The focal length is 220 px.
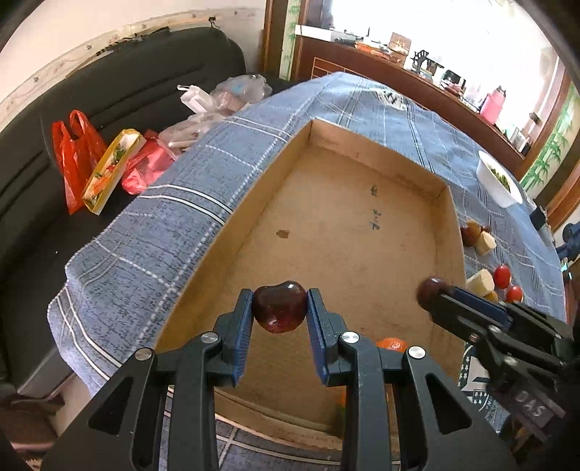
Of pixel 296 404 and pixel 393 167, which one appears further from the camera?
pixel 393 167

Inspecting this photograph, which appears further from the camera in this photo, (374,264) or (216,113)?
(216,113)

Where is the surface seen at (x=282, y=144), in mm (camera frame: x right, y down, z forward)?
(5, -119, 268)

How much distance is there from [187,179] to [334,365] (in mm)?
203

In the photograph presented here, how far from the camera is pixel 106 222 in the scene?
528 mm

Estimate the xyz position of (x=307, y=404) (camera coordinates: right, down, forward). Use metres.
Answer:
(0.019, 0.114, 0.121)

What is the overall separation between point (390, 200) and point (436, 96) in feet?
2.508

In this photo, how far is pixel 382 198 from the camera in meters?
0.239

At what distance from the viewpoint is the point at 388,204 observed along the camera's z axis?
0.235 m

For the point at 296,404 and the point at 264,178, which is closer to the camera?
the point at 296,404

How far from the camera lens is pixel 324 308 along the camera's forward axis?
0.331 feet

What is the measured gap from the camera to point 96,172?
58.0cm

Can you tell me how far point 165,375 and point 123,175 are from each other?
70.0cm

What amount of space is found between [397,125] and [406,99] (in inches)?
9.15

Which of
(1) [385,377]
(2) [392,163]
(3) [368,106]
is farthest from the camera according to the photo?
(3) [368,106]

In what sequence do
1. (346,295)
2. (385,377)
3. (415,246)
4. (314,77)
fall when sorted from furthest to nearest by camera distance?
(314,77)
(415,246)
(346,295)
(385,377)

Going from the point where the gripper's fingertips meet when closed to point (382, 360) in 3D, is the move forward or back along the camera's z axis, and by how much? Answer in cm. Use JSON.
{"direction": "back", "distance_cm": 6.3}

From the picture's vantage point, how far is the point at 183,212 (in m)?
0.179

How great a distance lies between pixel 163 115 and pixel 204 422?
975 millimetres

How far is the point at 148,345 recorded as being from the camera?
11.6cm

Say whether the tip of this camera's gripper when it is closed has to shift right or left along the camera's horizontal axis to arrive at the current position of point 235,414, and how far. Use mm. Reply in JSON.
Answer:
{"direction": "left", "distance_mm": 23}

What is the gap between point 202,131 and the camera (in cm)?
62.5

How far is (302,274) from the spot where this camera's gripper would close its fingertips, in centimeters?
4.8

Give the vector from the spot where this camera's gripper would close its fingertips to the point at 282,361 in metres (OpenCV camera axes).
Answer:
(0.003, 0.050, 0.006)

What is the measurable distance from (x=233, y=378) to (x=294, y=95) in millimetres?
431

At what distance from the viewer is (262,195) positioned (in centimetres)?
19.2

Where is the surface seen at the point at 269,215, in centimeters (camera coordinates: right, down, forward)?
(-0.8, -2.1, 20.4)
